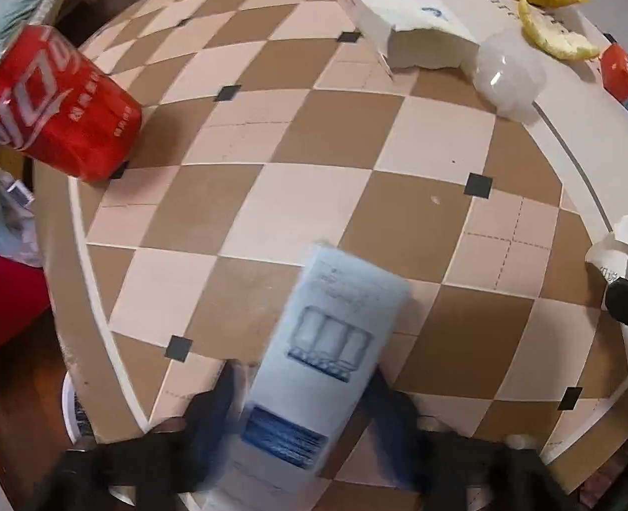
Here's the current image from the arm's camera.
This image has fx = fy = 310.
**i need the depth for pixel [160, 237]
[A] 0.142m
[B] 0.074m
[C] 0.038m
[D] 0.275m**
A

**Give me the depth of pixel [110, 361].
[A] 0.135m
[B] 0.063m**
A

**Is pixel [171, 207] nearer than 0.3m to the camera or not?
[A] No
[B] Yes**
B

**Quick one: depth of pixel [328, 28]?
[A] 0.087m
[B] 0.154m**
B

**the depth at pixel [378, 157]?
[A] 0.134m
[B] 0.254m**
A

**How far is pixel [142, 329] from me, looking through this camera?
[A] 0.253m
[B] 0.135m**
B

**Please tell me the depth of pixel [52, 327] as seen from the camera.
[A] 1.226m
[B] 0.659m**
B

